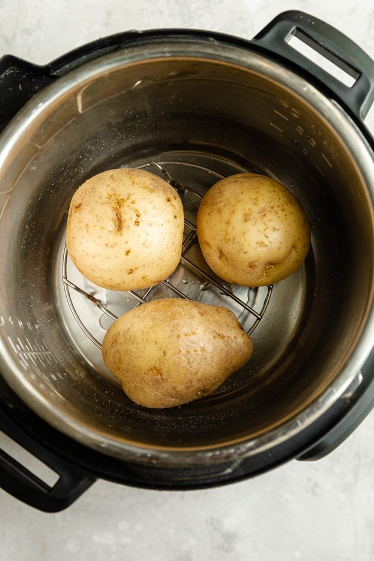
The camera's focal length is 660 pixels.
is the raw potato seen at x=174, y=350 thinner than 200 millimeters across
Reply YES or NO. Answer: YES
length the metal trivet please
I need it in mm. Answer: That's around 168 millimeters.
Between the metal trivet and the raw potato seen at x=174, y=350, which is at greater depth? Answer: The farther one is the metal trivet.
